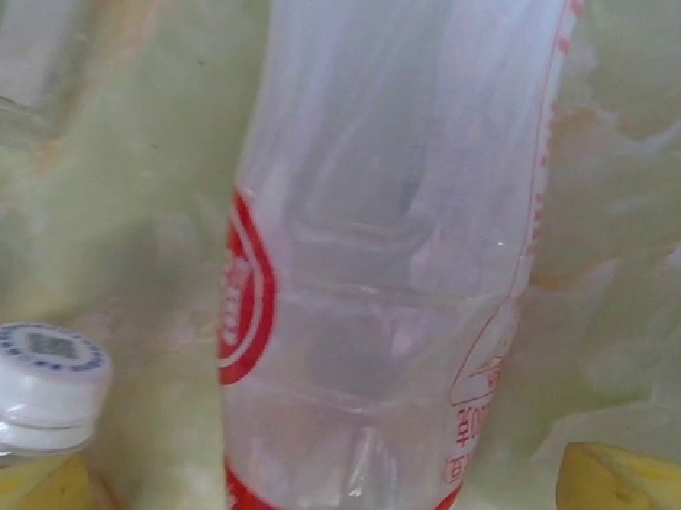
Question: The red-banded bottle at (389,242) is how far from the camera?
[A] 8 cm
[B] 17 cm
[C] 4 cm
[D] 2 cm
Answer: A

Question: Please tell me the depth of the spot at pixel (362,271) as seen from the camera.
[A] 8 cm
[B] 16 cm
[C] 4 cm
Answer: A

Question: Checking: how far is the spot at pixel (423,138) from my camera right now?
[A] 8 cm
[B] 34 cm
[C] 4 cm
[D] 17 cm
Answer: A

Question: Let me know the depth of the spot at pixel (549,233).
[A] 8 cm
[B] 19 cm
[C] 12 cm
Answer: C

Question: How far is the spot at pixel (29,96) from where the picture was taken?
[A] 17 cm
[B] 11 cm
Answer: A

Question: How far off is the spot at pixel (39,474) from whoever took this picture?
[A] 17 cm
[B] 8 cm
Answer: B

